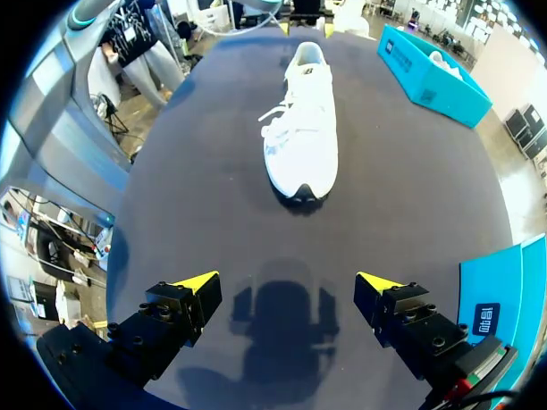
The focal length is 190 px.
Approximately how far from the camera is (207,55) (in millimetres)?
488

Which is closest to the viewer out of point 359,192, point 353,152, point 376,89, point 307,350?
point 307,350

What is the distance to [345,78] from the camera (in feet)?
1.230

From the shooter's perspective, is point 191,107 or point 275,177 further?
point 191,107

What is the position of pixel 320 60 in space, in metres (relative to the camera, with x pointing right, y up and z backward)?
(0.077, 0.259, -0.254)

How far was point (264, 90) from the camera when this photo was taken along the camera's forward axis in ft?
1.185

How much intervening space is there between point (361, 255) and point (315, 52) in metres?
0.346

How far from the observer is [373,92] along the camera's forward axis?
0.351 meters

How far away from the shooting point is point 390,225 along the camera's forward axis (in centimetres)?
23.5

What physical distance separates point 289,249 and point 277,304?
0.072m

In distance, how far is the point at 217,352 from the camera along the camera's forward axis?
0.188m

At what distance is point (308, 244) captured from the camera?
0.236 metres

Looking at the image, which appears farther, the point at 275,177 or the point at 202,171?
the point at 202,171

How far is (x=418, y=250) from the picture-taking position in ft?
0.707

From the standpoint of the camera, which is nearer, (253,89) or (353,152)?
(353,152)

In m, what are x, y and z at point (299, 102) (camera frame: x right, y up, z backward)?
(0.032, 0.135, -0.218)

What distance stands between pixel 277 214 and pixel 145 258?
8.86 inches

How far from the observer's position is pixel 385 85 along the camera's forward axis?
36.6 centimetres

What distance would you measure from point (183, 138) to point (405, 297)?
0.392 meters

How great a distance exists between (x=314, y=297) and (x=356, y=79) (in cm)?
50.2

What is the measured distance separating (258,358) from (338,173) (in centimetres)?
28.9

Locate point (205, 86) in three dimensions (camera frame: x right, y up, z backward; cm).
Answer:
(-18.3, 30.6, -39.4)

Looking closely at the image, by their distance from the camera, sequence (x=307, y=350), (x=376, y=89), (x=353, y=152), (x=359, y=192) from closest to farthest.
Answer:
(x=307, y=350) < (x=359, y=192) < (x=353, y=152) < (x=376, y=89)
